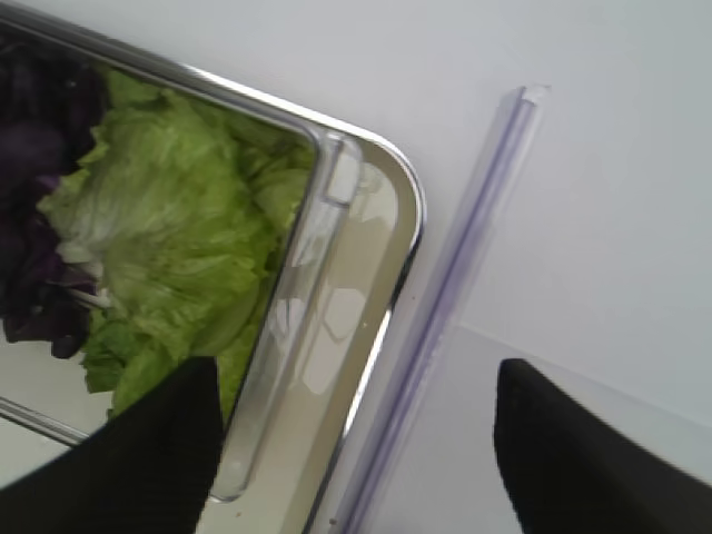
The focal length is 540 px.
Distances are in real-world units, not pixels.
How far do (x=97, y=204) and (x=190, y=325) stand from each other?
0.056 m

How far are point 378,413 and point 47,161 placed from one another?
0.529ft

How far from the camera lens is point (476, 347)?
0.737 feet

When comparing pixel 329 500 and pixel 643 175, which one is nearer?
pixel 643 175

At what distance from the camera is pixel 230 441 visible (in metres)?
0.196

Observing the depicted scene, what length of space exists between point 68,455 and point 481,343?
17.2cm

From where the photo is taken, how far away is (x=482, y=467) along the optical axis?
232 millimetres

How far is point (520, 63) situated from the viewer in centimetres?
20.6

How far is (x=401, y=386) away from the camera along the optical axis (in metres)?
0.230

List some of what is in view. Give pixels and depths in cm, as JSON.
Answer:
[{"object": "lettuce", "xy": [168, 221], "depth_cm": 19.7}]

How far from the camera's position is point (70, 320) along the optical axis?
23.0 centimetres

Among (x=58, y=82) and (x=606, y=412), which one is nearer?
(x=58, y=82)

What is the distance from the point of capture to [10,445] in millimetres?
256

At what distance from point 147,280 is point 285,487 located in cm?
11.3

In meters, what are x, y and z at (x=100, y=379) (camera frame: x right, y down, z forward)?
(-0.104, 0.052, 0.220)

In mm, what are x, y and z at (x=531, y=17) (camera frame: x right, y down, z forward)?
(64, -86, 203)

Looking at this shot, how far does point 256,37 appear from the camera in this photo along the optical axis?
8.48 inches
